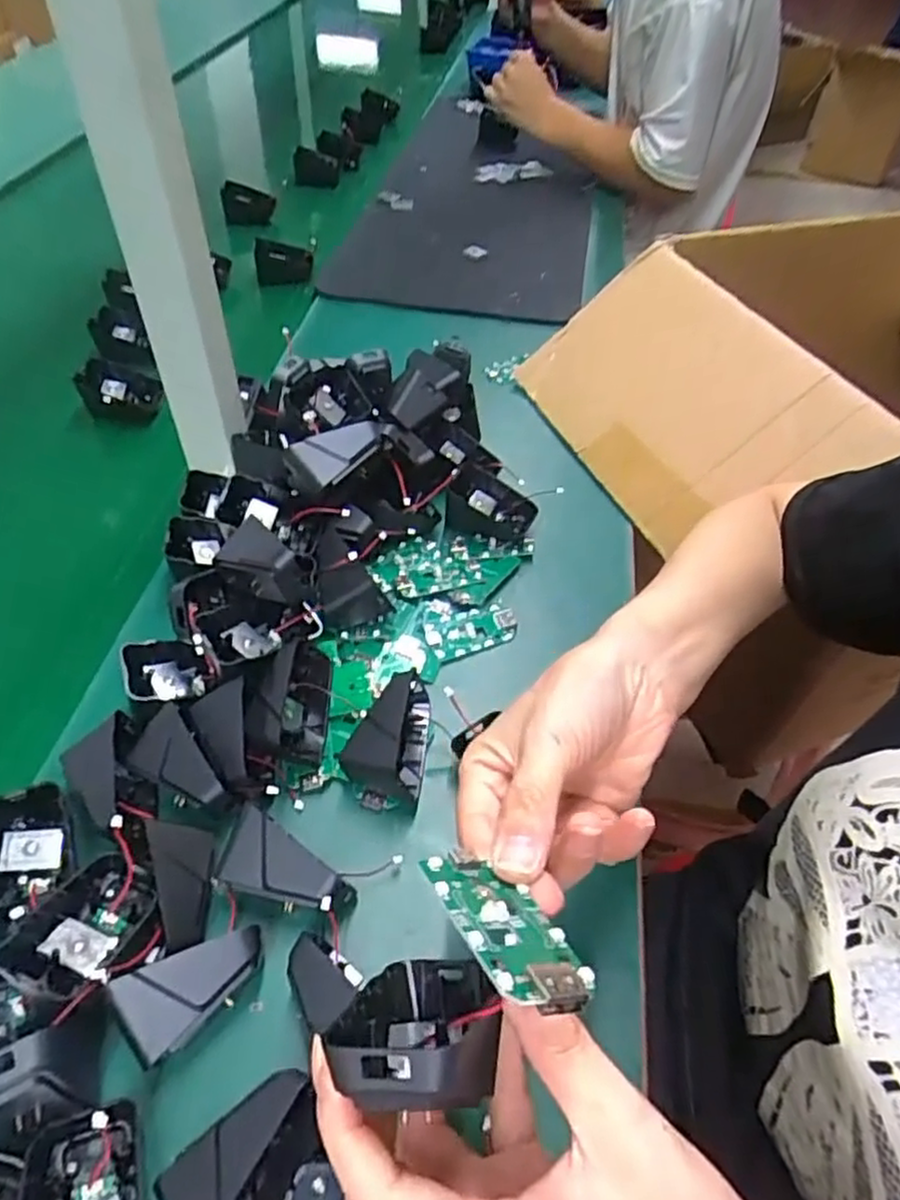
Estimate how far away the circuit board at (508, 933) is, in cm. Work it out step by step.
Endpoints: (451, 852), (569, 1013)
Actual span ~ 5.6 cm
Span in pixels = sqrt((569 - 451)**2 + (1013 - 852)**2) = 200 px
Focal length ~ 710 px
Distance from the camera = focal length * actual span / span in pixels = 710 * 5.6 / 200 = 19.9 cm
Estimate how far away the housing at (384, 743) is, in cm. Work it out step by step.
Endpoints: (414, 671), (388, 808)
Actual span ~ 8.2 cm
Span in pixels = sqrt((414 - 388)**2 + (808 - 671)**2) = 139 px
Distance from the camera = focal length * actual span / span in pixels = 710 * 8.2 / 139 = 41.9 cm
